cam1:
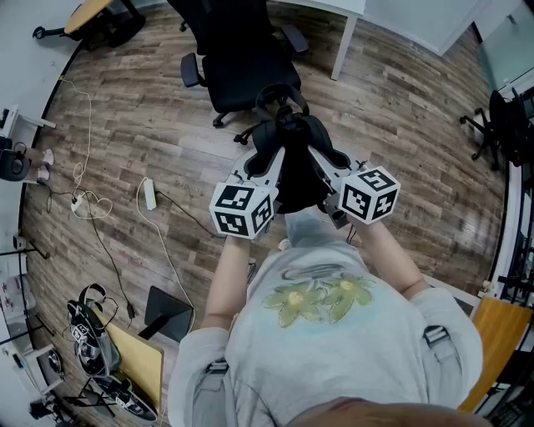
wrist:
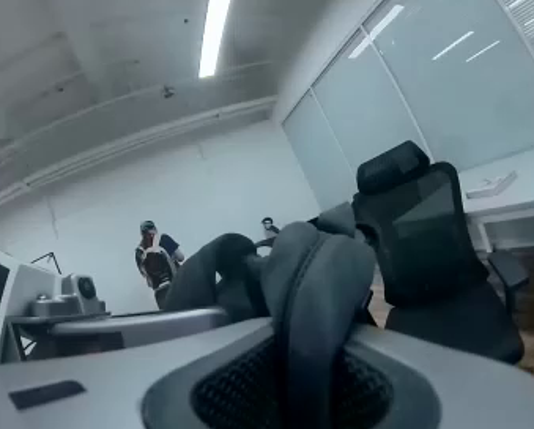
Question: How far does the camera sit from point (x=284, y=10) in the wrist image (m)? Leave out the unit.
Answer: 2.13

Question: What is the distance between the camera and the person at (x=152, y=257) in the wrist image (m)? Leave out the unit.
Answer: 2.16

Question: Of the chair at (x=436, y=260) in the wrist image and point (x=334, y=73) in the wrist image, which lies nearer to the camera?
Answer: chair at (x=436, y=260) in the wrist image

